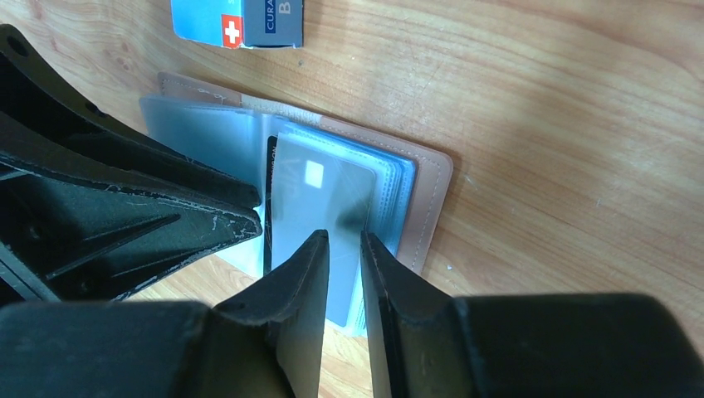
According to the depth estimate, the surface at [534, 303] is 3.3 centimeters from the camera.
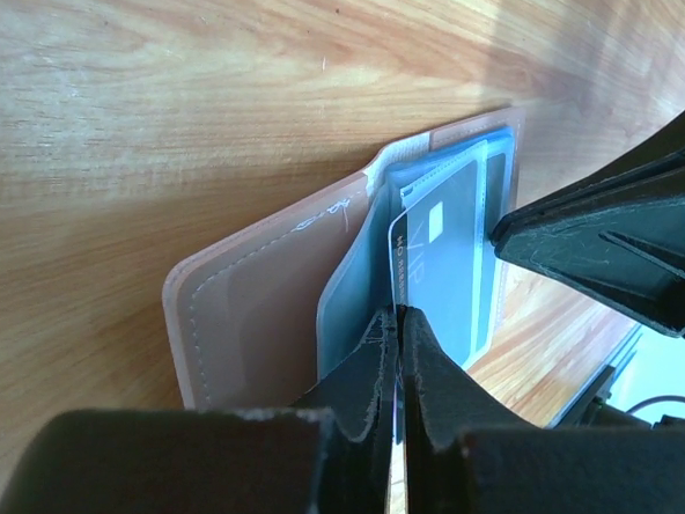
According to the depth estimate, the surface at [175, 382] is 11.6 centimeters from the camera.
